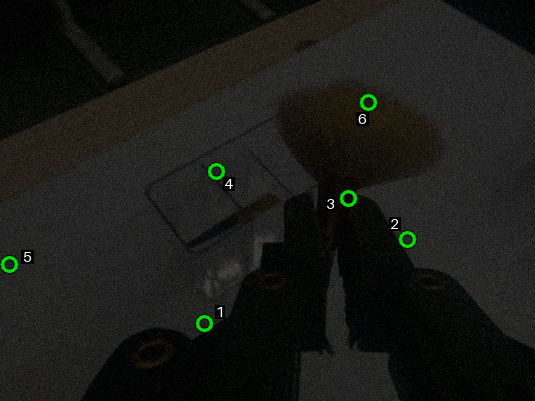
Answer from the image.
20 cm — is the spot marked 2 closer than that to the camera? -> no
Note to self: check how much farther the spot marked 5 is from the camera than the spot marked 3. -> 22.4 cm
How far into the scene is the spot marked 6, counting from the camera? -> 9.2 cm
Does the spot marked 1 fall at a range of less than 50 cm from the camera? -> yes
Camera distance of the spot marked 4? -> 27.3 cm
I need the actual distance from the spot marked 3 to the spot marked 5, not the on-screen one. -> 33.0 cm
